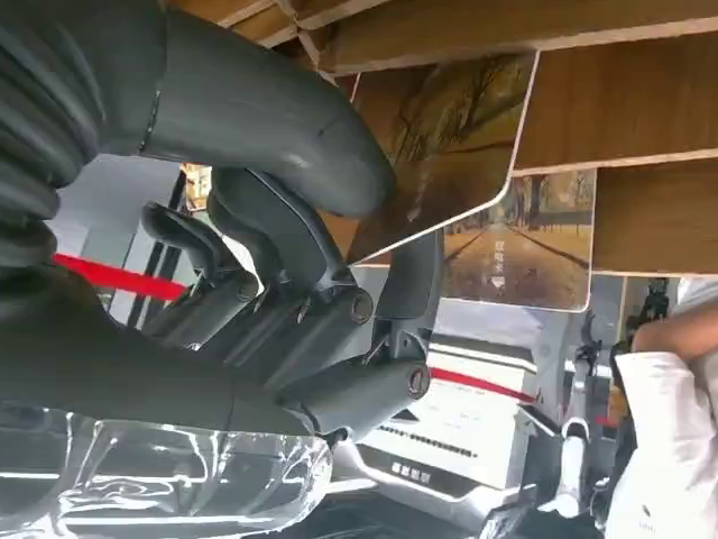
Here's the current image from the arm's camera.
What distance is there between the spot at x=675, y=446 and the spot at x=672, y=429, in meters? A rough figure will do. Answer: 0.02
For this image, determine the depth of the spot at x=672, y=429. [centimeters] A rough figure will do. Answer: 66
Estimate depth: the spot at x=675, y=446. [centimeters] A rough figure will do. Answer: 65
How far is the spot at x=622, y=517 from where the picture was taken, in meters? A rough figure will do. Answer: 1.65
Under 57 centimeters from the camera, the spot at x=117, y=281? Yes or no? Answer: No
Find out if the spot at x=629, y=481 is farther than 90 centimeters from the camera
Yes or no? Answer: Yes
